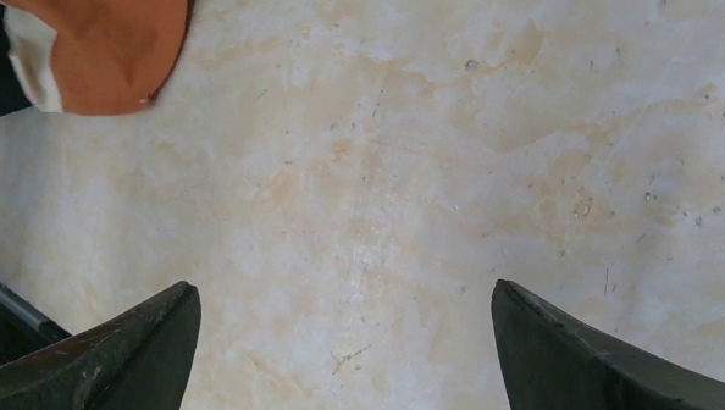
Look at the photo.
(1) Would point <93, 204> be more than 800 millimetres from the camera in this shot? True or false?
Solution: false
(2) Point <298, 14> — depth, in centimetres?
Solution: approximately 32 centimetres
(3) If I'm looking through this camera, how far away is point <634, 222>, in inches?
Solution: approximately 9 inches
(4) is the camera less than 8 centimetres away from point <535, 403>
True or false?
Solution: false
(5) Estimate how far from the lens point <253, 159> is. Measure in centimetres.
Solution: approximately 34 centimetres
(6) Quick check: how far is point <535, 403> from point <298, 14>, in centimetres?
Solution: approximately 27 centimetres
